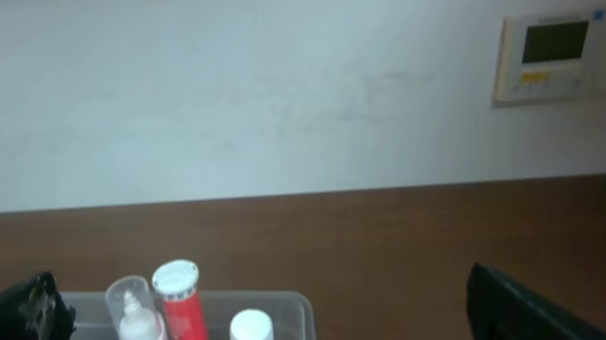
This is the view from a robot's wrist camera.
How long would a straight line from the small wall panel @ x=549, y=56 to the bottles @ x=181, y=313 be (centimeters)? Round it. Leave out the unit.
60

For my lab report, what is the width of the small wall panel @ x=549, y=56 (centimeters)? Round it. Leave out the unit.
13

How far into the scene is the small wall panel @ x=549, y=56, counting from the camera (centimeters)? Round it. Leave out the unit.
55

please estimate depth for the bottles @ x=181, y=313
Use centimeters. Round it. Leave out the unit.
28

